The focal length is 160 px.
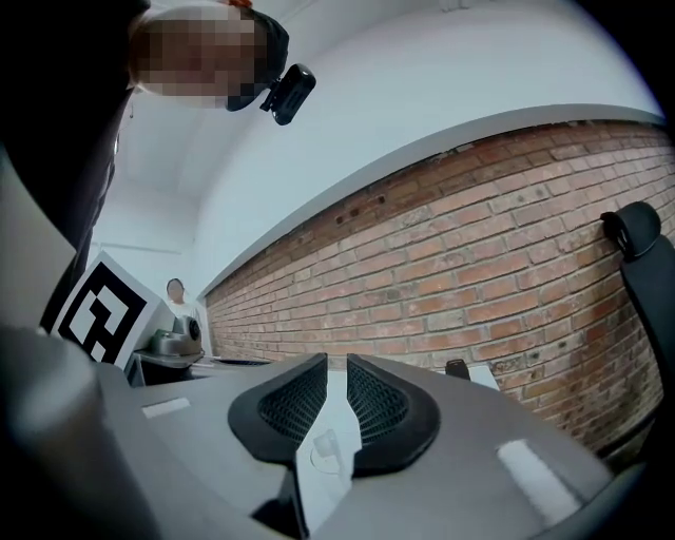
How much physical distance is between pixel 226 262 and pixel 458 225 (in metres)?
1.319

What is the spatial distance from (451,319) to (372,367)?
0.442 metres

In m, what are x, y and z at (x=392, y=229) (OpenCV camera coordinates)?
(0.186, -0.140, 0.518)

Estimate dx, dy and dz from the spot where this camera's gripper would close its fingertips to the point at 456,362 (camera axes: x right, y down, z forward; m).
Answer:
(0.305, 0.179, 0.209)

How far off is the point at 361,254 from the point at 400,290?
0.190 m

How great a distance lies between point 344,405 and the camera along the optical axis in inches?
14.34

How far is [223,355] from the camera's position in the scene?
137.5 cm

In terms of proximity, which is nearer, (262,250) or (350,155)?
(350,155)

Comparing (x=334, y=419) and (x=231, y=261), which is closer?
(x=334, y=419)

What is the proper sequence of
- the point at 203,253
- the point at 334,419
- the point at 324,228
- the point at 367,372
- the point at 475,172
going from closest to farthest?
the point at 367,372 → the point at 334,419 → the point at 475,172 → the point at 324,228 → the point at 203,253

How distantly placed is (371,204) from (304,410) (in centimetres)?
61.3

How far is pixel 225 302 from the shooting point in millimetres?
1336

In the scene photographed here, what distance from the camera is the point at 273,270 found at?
883 millimetres

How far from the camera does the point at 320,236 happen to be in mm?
699

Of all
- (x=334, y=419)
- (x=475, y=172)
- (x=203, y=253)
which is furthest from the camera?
(x=203, y=253)

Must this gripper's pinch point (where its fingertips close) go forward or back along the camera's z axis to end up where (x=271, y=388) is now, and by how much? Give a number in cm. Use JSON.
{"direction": "back", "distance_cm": 4.8}

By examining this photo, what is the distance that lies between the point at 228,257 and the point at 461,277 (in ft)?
4.205

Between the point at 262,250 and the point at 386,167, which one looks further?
the point at 262,250

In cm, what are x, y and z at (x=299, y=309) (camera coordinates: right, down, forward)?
(-18.7, 18.8, 74.1)

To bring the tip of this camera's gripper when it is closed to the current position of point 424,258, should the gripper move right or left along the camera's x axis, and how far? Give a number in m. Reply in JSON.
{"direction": "right", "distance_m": 0.272}

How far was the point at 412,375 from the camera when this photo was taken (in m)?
0.070

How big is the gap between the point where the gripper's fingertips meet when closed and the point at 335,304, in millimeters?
524

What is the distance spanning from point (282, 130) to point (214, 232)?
3.629 ft

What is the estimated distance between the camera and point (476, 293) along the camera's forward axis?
14.23 inches

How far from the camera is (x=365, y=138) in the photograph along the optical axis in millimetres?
450

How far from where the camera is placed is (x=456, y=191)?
0.405m

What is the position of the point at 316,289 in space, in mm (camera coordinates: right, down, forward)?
(-92, 83, 686)
